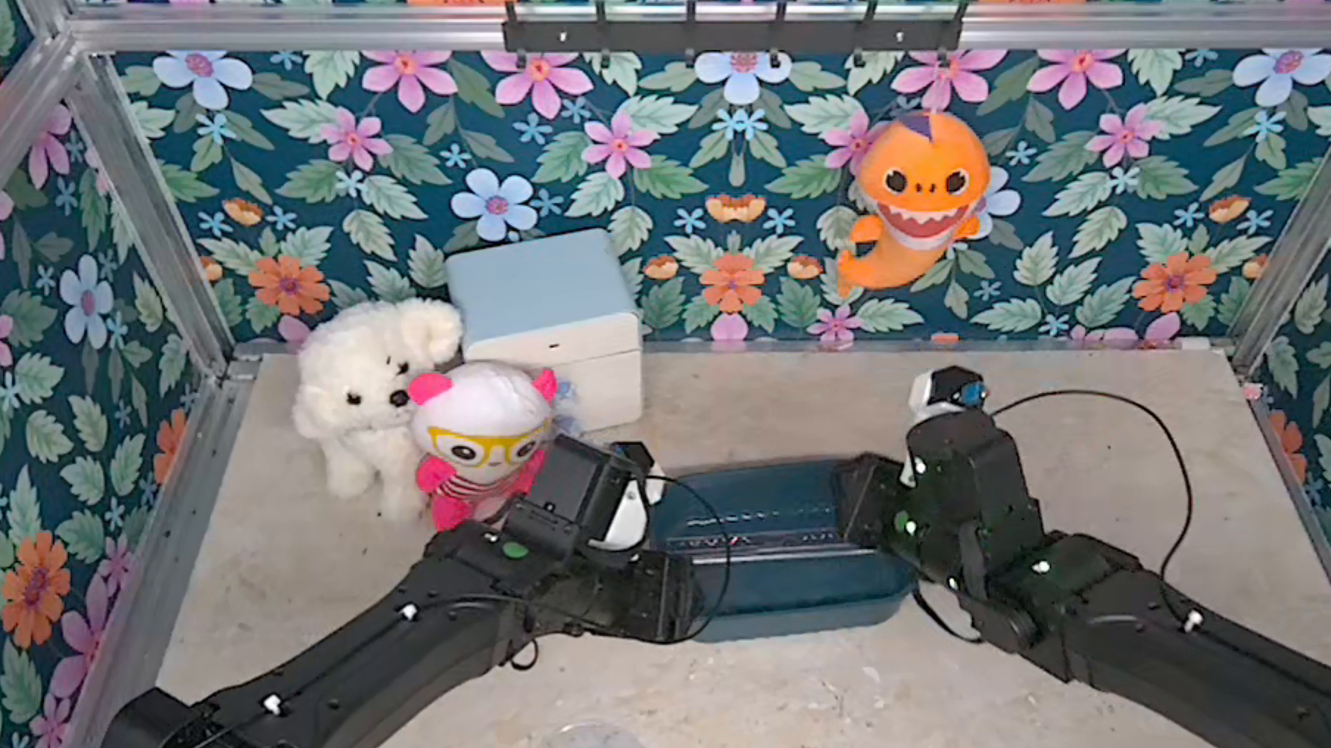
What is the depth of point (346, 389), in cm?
95.2
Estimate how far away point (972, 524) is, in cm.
66.3
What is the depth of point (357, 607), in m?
1.019
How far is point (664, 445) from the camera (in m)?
1.151
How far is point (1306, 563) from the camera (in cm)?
105.8
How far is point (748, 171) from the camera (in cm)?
109.8
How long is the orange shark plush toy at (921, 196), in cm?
16.5
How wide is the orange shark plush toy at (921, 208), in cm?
10.8
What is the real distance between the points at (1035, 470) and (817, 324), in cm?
29.7
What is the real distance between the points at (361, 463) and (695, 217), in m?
0.427
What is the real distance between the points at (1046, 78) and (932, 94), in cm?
10.6
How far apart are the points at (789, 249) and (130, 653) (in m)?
0.778
